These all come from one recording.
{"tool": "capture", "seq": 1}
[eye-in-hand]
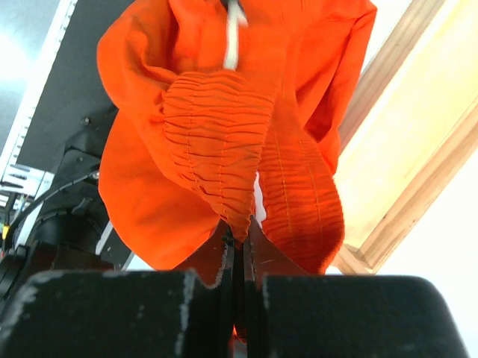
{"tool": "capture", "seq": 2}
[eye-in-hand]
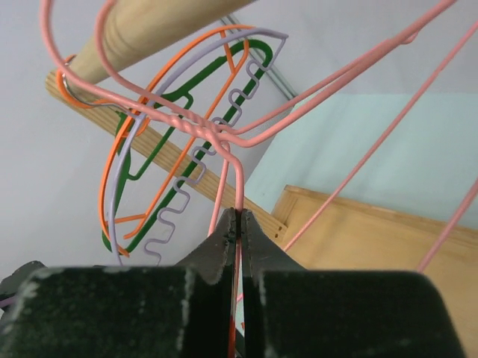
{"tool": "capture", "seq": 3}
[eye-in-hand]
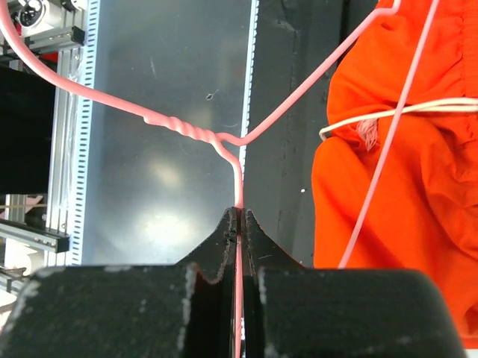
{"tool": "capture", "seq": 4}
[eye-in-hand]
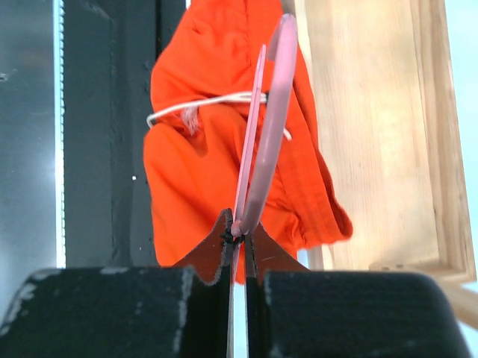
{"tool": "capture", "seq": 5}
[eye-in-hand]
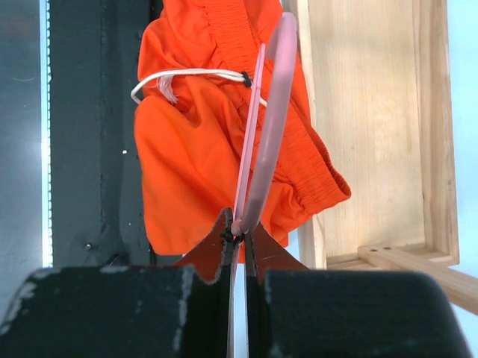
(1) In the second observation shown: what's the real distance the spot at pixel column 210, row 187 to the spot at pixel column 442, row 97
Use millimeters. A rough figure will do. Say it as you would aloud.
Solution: Five hundred fifty-five millimetres
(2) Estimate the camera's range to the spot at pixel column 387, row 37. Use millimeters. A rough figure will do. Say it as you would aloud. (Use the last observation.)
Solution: Four hundred fifty-six millimetres
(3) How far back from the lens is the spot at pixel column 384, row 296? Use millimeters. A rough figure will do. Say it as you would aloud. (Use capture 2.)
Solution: Thirty-three millimetres
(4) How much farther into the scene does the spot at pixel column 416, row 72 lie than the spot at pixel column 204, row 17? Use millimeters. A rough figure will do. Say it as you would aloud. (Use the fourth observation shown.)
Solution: Ninety-five millimetres
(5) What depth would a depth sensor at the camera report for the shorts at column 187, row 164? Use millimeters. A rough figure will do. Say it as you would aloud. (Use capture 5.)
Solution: Three hundred forty-five millimetres
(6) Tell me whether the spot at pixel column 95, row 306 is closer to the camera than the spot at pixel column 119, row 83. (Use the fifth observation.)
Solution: Yep
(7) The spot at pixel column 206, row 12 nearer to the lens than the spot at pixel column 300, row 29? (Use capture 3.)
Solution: Nope
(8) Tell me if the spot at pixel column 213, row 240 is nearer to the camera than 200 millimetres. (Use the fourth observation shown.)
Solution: Yep
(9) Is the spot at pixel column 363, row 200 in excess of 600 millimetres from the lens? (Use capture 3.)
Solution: Nope
